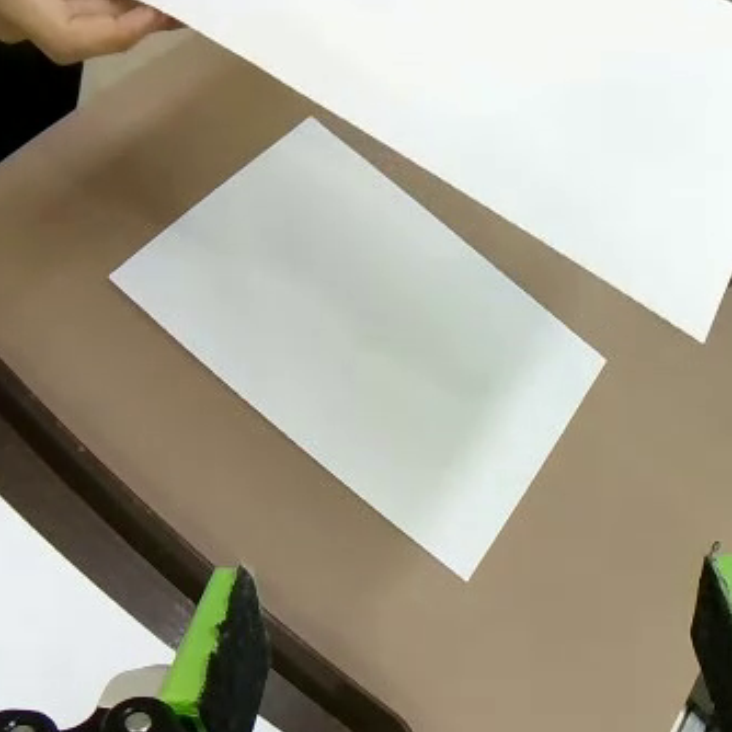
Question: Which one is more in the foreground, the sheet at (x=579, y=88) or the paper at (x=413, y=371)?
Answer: the sheet

